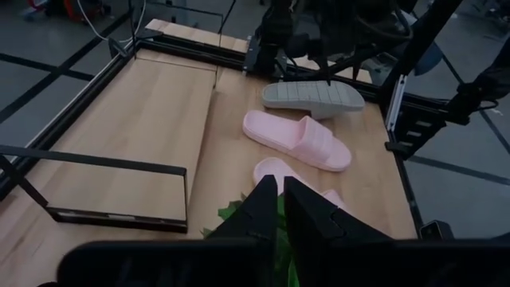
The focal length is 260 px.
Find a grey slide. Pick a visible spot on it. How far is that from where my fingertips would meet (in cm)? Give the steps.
Where the fingertips would meet: at (280, 190), depth ~ 11.0 cm
Grey slide: at (327, 100), depth ~ 63.1 cm
Ahead = object depth - fingertip depth = 63.1 - 11.0 = 52.1 cm
Right of the fingertips ~ 16.2 cm
Down from the fingertips ~ -13.1 cm
Total distance = sqrt(ahead**2 + right**2 + down**2) = sqrt(52.1**2 + 16.2**2 + (-13.1)**2) = 56.1 cm
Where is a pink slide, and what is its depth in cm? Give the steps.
Position in the image: (301, 139)
Edge pixels: (247, 113), (350, 159)
Apparent size = sqrt((350 - 247)**2 + (159 - 113)**2) = 113 px
Real size ~ 25.7 cm
Distance from the camera = focal length * real size / apparent size = 260 * 25.7 / 113 = 59.1 cm
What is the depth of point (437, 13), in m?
0.580
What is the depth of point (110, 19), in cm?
249.5
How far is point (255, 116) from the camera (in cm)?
60.6
